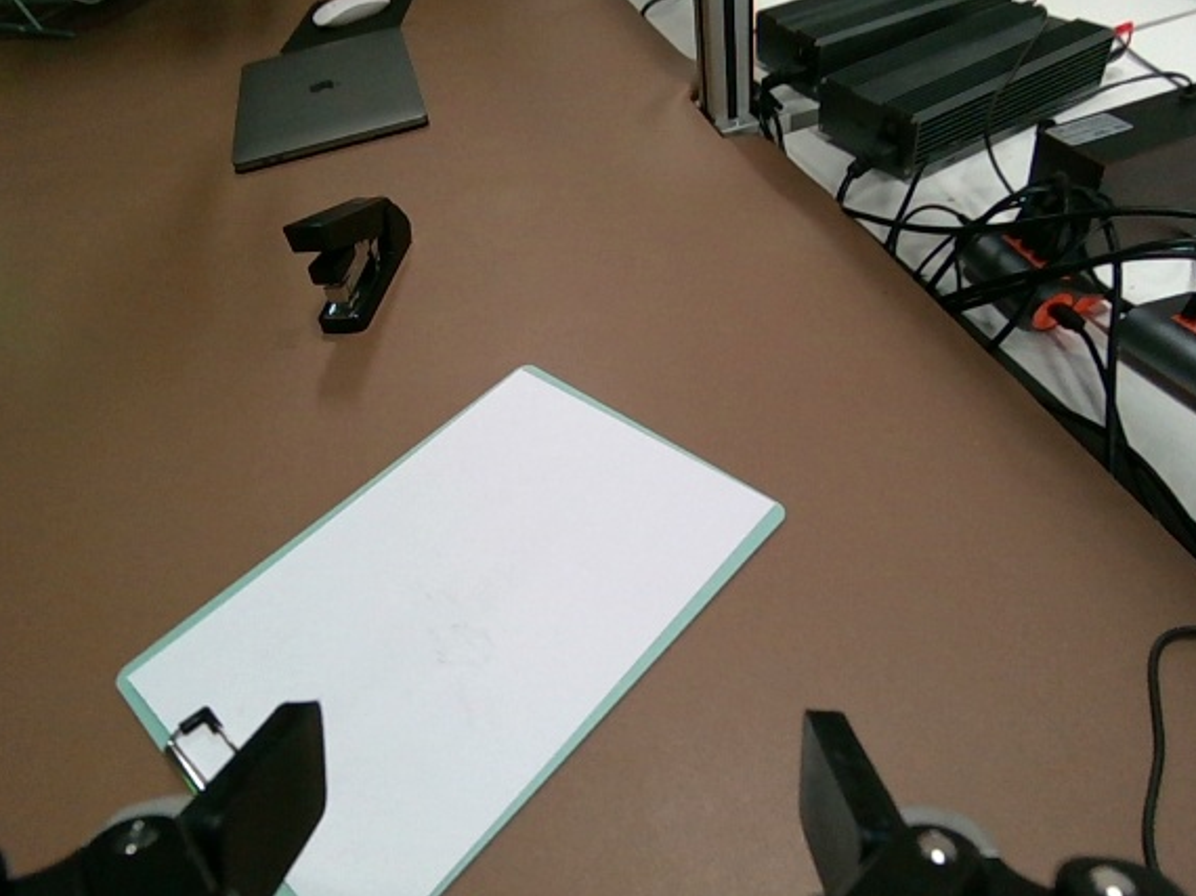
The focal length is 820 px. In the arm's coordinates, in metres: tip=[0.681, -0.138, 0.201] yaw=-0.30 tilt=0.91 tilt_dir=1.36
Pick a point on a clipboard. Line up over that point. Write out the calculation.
Clipboard: pixel (466, 615)
Going straight down, the gripper lands: below the image
Offset right in the image ≈ -0.096 m
Offset up in the image ≈ 0.166 m
Image right, in the arm's axes = (cos(yaw), sin(yaw)) = (cos(-0.30), sin(-0.30)) = (0.955, -0.296)
Image up, in the arm's axes = (-sin(yaw), cos(yaw)) = (0.296, 0.955)
Move = offset right × image right + offset up × image up = -0.096 × (0.955, -0.296) + 0.166 × (0.296, 0.955) = (-0.043, 0.187) m
New position = tip + move = (0.681, -0.138) + (-0.043, 0.187) = (0.638, 0.049) m
Distance to move = √((-0.043)² + 0.187²) = 0.192 m
Lined up before the move (within 0.02 m)? 0.192 ≥ 0.02, so no
